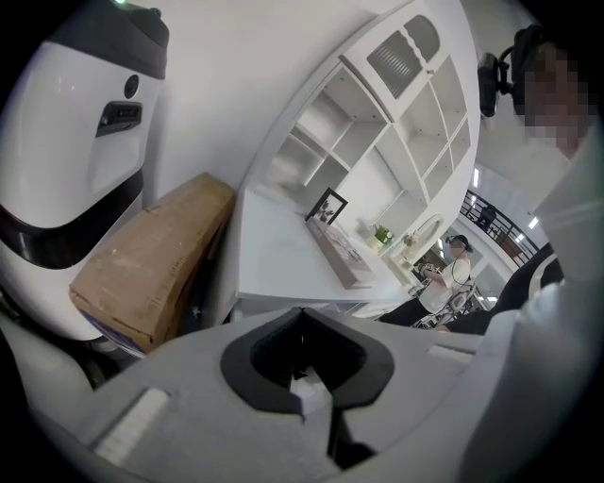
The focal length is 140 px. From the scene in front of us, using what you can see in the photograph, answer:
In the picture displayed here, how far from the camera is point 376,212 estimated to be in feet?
3.406

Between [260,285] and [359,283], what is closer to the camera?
[260,285]

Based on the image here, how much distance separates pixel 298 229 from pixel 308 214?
163mm

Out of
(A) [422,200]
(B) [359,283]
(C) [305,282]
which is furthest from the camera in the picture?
(A) [422,200]

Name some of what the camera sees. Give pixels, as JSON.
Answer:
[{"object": "person", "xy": [453, 274]}]

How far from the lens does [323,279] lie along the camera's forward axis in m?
0.320

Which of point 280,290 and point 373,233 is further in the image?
point 373,233

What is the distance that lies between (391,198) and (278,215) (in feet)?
3.207

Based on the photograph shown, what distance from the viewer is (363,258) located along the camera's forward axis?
2.334ft

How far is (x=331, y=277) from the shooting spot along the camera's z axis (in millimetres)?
348

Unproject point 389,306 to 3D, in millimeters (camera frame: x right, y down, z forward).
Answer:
(447, 342, 627)

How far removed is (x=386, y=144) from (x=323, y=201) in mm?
489

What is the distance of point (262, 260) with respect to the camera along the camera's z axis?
0.249 meters

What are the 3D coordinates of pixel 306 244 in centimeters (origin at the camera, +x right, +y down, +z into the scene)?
(1.1, 1.4, 39.8)

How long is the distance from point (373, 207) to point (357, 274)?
2.694 ft

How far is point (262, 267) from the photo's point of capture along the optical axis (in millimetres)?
236

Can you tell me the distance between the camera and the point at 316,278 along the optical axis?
30.6cm

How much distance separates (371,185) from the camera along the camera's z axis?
0.860 metres
